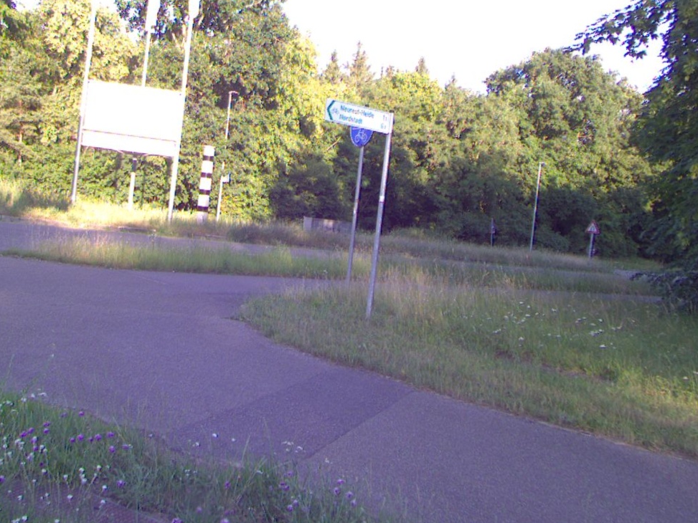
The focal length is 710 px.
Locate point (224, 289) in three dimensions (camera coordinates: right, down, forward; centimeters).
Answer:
(-196, 42, 1101)

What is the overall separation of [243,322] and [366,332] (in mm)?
1414

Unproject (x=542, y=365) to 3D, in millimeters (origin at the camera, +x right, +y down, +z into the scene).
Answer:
(1863, 966, 7296)

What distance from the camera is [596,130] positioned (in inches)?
2937

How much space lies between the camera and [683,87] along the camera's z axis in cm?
962

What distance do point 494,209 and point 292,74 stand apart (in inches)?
899

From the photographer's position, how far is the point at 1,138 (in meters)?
40.5

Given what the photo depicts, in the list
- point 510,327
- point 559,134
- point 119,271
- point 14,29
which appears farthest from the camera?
point 559,134

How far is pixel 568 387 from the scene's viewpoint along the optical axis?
6527 millimetres

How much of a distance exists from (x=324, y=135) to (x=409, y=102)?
57.2 ft

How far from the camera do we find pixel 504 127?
6660 cm

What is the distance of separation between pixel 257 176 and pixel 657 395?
162 feet

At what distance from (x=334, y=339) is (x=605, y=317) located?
5317 millimetres

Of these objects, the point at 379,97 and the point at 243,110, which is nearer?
the point at 243,110

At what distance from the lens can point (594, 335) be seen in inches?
380

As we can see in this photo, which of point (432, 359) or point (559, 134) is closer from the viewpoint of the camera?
point (432, 359)

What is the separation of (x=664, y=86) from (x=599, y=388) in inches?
167

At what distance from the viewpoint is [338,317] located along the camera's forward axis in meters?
8.86

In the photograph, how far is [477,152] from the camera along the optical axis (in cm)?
6560

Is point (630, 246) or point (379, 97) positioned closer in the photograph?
point (379, 97)

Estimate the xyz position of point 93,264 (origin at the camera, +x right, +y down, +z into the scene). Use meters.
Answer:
(-4.51, 0.05, 12.07)

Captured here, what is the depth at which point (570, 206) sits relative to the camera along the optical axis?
7324 cm

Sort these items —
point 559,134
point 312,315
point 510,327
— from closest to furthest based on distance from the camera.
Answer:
point 312,315 < point 510,327 < point 559,134
